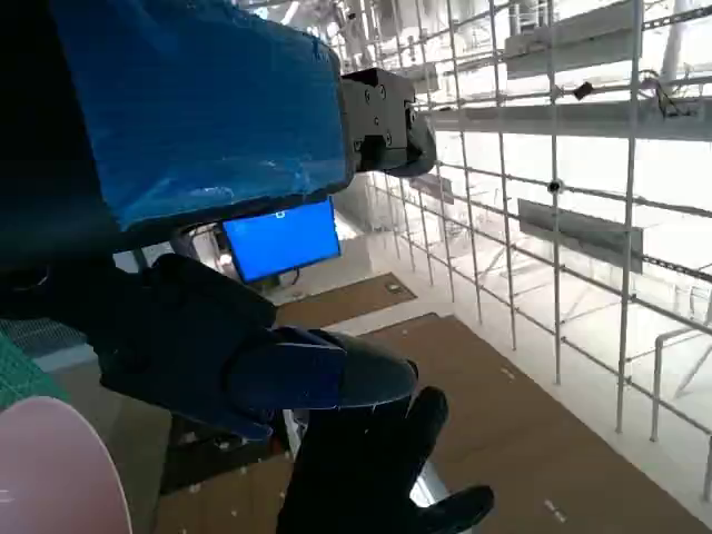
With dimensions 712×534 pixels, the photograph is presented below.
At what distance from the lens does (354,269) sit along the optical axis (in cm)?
487.3

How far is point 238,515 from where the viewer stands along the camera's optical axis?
2.122m

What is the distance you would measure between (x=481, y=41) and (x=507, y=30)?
335 millimetres

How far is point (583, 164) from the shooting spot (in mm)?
2721

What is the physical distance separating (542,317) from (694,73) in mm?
1917

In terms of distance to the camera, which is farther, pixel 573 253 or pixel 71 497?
pixel 573 253

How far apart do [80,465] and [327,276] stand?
14.775 feet

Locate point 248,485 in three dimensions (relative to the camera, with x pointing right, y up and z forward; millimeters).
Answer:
(-558, -1137, 2285)

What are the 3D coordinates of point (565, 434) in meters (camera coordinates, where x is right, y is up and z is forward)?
(1.162, -0.906, 2.382)

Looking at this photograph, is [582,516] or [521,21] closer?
[582,516]

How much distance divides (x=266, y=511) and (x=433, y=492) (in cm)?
83.1

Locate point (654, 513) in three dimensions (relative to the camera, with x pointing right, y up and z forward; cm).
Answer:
(133.8, -108.6, 192.7)

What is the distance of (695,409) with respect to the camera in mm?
2361

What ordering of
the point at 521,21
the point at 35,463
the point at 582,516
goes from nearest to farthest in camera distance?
the point at 35,463
the point at 582,516
the point at 521,21

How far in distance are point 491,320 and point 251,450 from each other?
2234 mm

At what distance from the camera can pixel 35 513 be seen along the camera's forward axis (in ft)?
0.929

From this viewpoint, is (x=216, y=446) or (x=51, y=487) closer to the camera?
(x=51, y=487)

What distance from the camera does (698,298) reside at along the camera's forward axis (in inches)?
92.01

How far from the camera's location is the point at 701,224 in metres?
2.183

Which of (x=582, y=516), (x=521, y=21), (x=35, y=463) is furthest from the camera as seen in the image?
(x=521, y=21)

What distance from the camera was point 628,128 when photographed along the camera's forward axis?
7.353ft

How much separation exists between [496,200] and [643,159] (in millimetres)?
1354

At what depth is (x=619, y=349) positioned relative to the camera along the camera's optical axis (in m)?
2.776
